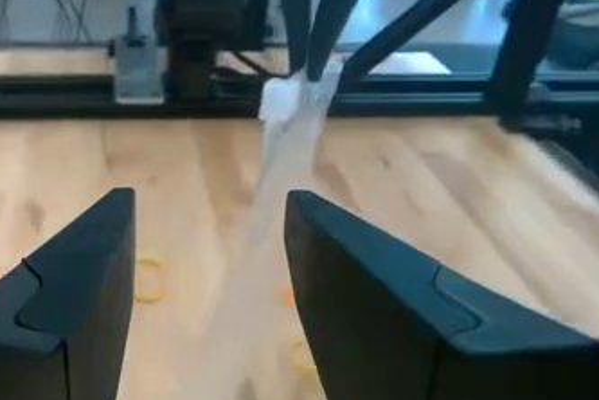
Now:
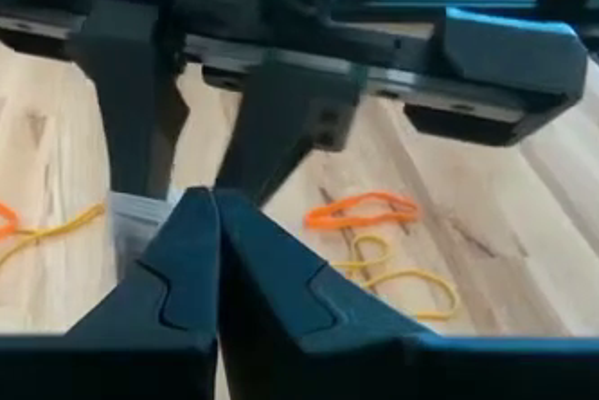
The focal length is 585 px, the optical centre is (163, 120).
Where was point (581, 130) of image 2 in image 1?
[535, 210]
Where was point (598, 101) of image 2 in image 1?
[549, 185]
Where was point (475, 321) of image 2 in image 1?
hidden
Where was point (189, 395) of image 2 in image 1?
on the gripper
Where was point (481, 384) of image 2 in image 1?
on the gripper
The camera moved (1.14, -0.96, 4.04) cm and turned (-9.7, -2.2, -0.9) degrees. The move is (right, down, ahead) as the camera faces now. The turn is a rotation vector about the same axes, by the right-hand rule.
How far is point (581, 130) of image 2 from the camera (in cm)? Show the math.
Same point in image 1: (535, 210)
Lens distortion: too large to triangulate
Depth ≈ 46.4 cm
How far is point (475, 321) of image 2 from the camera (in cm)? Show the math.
Same point in image 1: hidden, so can't triangulate
Depth ≈ 32.9 cm
